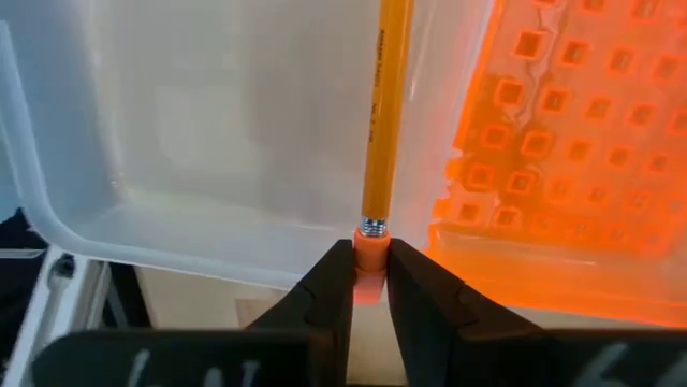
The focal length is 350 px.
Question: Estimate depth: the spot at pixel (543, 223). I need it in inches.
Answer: around 5.8 in

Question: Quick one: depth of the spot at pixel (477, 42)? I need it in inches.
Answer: around 4.8 in

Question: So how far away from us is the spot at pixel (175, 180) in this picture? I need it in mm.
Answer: around 152 mm

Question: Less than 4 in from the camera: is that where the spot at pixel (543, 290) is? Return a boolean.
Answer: false

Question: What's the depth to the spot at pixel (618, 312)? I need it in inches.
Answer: around 6.0 in

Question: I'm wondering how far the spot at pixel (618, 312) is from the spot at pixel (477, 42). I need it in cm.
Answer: around 13.4 cm

